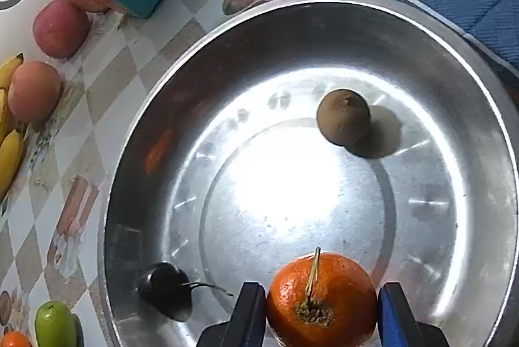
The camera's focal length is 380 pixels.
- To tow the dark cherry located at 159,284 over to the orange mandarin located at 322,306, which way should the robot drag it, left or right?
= right
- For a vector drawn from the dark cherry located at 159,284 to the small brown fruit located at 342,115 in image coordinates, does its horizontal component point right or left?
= right
